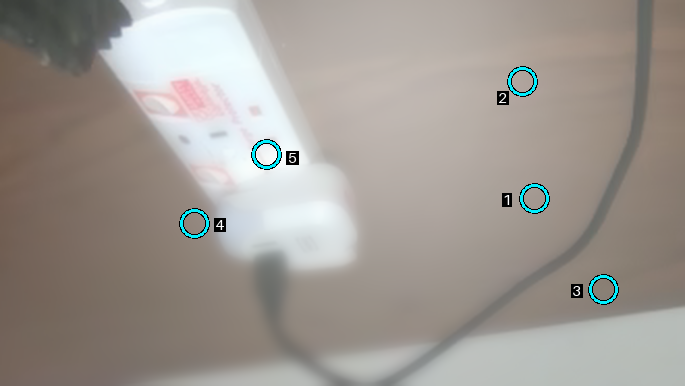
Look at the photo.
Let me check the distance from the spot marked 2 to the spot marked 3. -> 0.271 metres
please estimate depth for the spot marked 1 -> 0.424 metres
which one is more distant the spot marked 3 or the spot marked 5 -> the spot marked 3
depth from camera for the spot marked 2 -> 0.340 metres
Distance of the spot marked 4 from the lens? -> 0.448 metres
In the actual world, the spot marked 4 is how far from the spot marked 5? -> 0.115 metres
